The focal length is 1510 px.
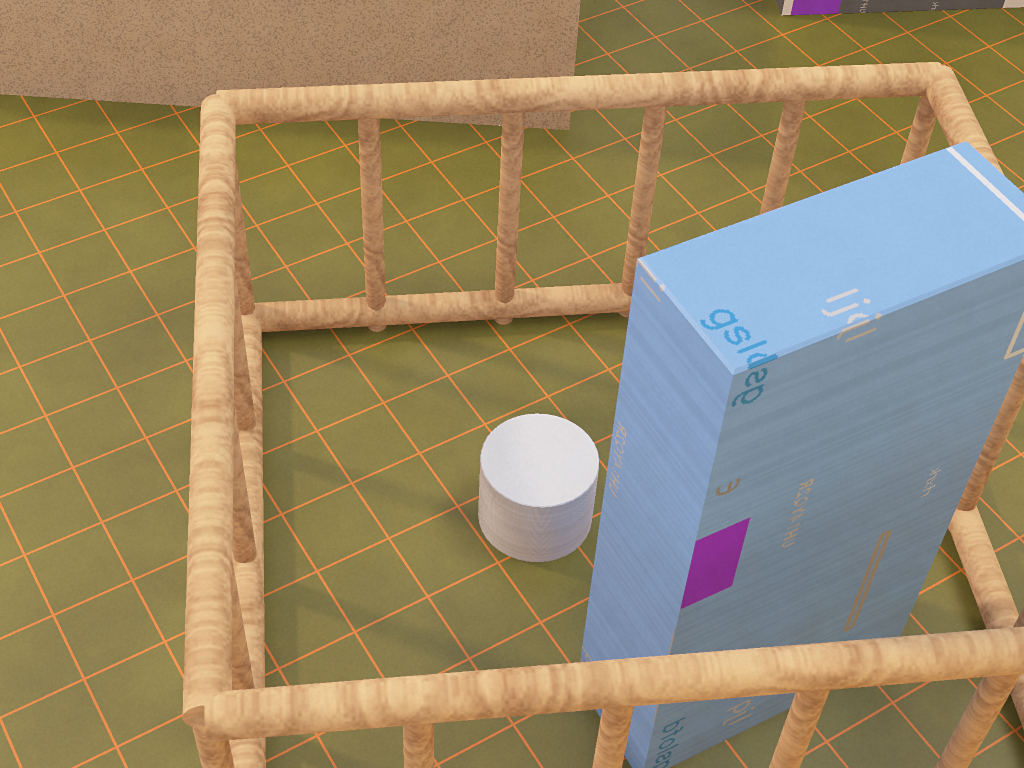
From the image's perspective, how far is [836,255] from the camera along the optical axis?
0.341 meters

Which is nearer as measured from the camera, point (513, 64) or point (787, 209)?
point (787, 209)

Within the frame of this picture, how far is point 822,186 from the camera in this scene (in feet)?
2.098

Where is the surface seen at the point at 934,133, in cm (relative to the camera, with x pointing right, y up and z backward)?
(18.6, 11.0, -66.6)

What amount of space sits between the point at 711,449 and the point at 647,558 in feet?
0.208

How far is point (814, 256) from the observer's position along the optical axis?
34.0 centimetres

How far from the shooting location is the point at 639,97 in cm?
50.2

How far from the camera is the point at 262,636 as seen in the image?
474mm

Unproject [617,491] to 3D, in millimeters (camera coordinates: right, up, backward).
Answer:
(28, -28, -395)

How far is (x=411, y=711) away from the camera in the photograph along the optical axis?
1.140ft

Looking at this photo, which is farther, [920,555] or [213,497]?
[920,555]

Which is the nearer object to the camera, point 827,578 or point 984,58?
point 827,578

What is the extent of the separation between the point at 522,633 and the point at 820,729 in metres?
0.098

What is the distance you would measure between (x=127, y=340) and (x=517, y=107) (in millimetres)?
177

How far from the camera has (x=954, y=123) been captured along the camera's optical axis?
1.625 feet

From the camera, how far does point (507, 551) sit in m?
0.507

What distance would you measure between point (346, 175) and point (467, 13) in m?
0.083

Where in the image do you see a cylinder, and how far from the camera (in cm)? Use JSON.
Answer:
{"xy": [537, 487], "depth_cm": 48.9}
